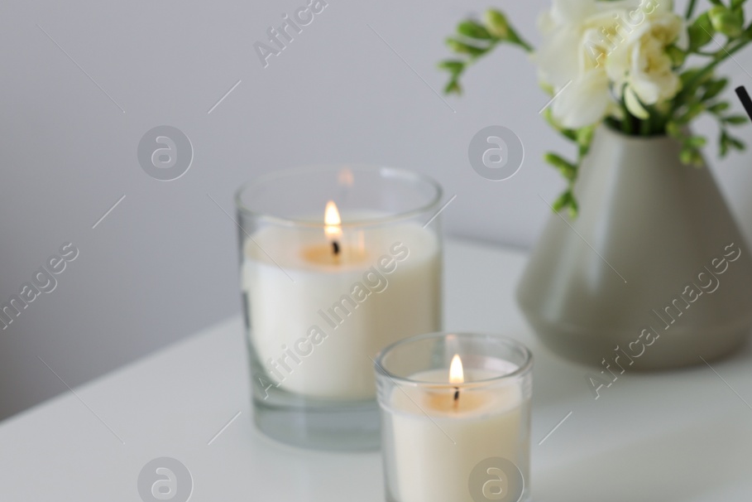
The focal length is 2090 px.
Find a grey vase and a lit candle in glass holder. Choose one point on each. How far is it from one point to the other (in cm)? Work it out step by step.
Grey vase: pixel (641, 263), depth: about 88.2 cm
Lit candle in glass holder: pixel (332, 294), depth: about 81.5 cm
Difference in the image plane: about 12.1 cm
Depth difference = 88.2 - 81.5 = 6.7 cm
Straight-line distance = sqrt(difference in the image plane^2 + depth difference^2) = sqrt(12.1^2 + 6.7^2) = 13.8 cm
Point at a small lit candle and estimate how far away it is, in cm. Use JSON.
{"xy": [454, 427], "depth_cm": 73.1}
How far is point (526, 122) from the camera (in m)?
1.049
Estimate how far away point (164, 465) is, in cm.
81.1
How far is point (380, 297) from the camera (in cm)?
82.4
